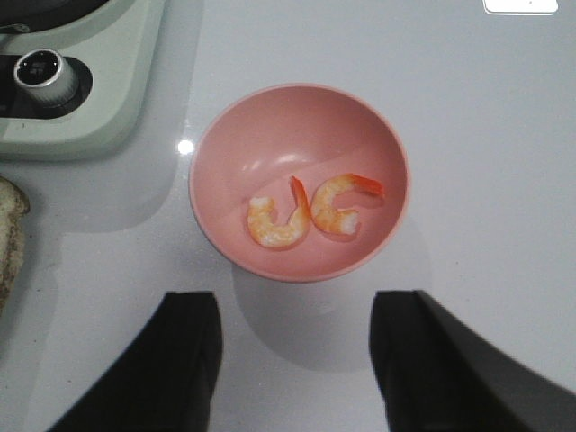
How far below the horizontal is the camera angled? 68 degrees
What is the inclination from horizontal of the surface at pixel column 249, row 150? 62 degrees
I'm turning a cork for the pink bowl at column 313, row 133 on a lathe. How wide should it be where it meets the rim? 5.1 inches
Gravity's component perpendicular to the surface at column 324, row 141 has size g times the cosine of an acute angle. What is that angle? 57 degrees
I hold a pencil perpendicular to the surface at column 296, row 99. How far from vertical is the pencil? 69 degrees
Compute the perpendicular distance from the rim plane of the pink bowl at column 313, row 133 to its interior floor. 2.0 inches
